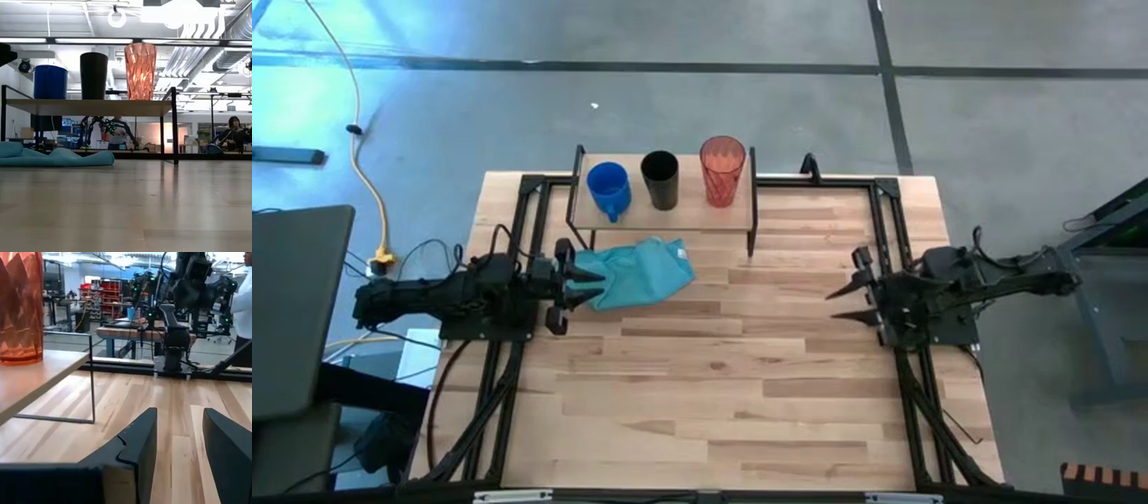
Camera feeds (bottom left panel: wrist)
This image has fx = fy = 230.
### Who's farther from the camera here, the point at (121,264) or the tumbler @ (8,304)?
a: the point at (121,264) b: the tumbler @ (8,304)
a

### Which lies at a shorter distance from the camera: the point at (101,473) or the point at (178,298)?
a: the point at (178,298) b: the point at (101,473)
b

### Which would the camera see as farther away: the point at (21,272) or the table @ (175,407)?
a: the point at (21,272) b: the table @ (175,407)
b

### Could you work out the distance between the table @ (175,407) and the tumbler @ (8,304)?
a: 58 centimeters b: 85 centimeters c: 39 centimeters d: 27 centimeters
c

